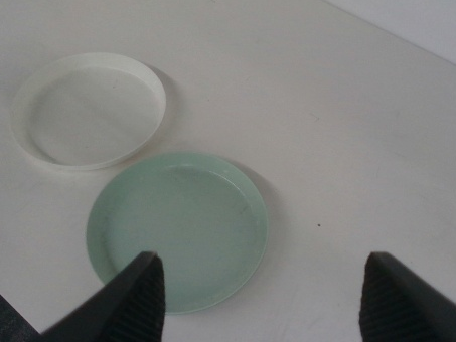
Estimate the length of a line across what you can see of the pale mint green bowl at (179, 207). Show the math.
Physical span: about 18.1 cm
Opposite edges: (102, 191), (256, 265)
Span in the image = sqrt((256 - 102)^2 + (265 - 191)^2) = 171 px
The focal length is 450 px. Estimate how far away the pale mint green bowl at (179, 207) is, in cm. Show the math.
Distance from the camera = focal length * physical span / span in the image = 450 * 18.1 / 171 = 47.6 cm
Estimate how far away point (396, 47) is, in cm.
66.0
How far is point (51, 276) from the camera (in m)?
0.451
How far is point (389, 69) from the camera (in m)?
0.632
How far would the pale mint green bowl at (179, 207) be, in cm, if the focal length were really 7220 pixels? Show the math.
Distance from the camera = focal length * physical span / span in the image = 7220 * 18.1 / 171 = 764.2 cm
